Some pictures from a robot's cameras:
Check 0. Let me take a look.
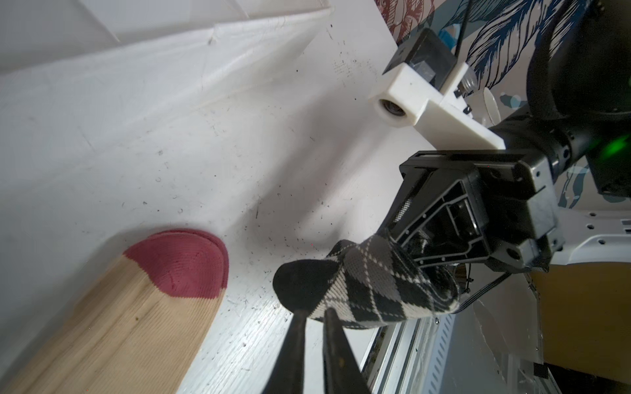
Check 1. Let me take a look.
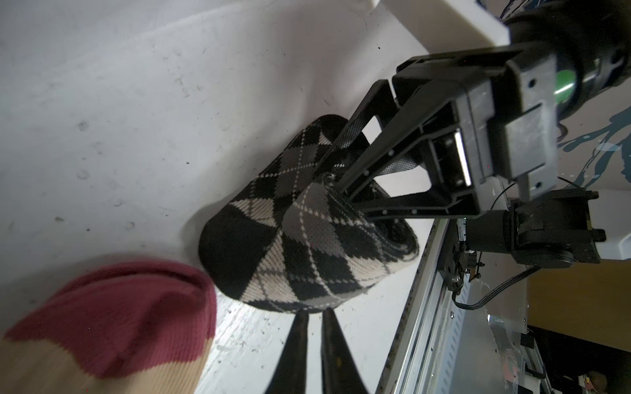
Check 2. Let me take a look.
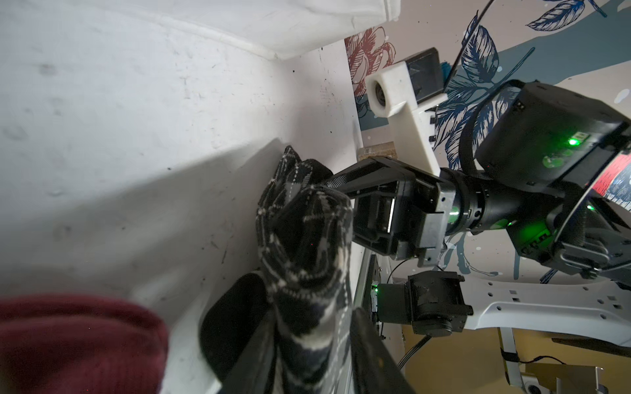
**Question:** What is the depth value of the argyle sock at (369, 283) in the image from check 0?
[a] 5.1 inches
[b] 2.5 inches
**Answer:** a

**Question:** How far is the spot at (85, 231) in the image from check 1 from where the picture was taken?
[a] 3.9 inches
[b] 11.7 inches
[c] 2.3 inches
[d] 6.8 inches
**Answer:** a

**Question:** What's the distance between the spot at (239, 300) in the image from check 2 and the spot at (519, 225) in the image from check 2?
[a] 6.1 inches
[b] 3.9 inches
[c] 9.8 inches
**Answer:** c

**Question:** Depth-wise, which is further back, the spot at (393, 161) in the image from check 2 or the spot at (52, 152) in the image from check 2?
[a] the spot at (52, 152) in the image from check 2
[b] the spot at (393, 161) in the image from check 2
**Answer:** b

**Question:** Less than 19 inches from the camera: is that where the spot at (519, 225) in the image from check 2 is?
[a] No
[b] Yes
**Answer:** b

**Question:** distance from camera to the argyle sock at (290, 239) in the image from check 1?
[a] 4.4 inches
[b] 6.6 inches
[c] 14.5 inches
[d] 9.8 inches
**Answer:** a

